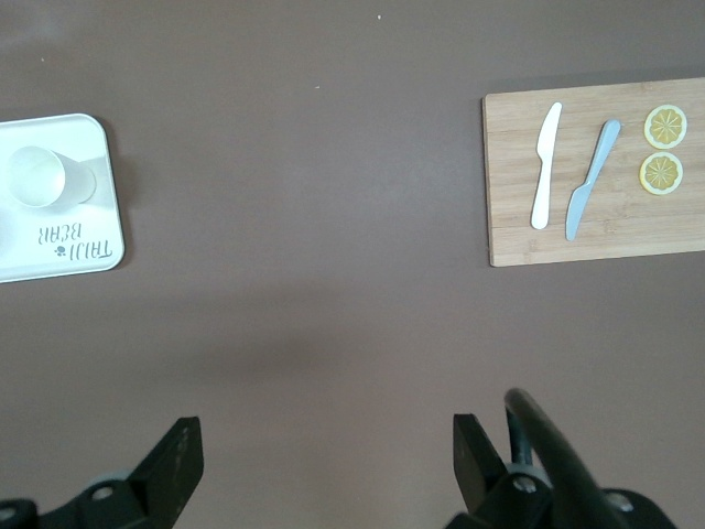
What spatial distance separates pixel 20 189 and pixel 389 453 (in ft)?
2.042

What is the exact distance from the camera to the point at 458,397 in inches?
24.99

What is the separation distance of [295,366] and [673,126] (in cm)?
63.2

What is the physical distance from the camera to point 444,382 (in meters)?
0.633

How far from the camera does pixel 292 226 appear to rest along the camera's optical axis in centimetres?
61.1

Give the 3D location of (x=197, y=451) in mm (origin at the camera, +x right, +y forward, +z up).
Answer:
(-54, 145, -63)

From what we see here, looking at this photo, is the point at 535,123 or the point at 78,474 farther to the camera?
the point at 78,474

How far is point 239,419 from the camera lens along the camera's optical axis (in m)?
0.637

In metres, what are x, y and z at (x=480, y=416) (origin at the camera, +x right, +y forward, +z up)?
(0.189, 0.638, -0.225)

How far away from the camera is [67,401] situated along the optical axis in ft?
2.079

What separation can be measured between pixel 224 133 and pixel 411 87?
0.888 feet

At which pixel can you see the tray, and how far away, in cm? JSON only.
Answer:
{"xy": [68, 257], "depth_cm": 61.1}

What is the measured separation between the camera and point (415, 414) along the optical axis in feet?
2.091

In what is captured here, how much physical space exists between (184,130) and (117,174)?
0.381ft

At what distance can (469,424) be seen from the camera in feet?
0.445

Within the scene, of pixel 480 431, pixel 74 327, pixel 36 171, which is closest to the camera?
pixel 480 431

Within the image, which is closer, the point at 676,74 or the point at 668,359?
the point at 676,74

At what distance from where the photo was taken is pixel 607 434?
0.640 metres
